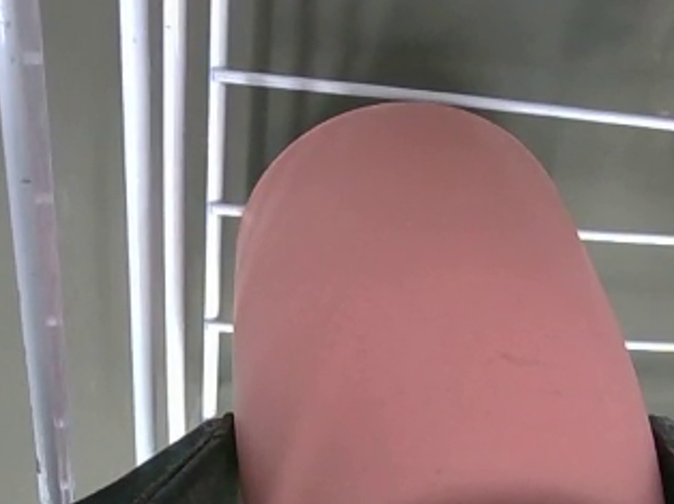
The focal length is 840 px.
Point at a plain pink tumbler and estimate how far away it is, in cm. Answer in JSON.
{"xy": [453, 481], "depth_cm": 10.1}
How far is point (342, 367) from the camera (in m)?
0.116
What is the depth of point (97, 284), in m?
0.207
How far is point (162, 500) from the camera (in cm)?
10.6
